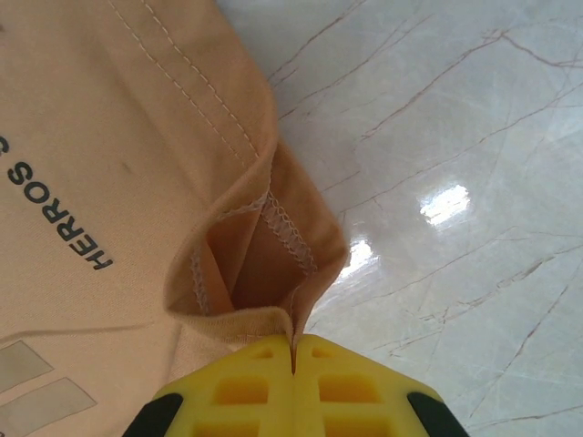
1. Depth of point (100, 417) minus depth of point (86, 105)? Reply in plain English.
49 millimeters.
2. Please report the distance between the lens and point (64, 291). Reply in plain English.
About 114 millimeters from the camera.
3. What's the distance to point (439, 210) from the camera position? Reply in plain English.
Somewhere near 101 millimeters.
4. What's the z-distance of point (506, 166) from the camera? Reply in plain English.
The depth is 95 millimeters.
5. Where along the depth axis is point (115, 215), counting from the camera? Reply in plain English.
Depth: 102 millimeters.
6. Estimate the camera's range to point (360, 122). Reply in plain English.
Looks like 92 millimeters.
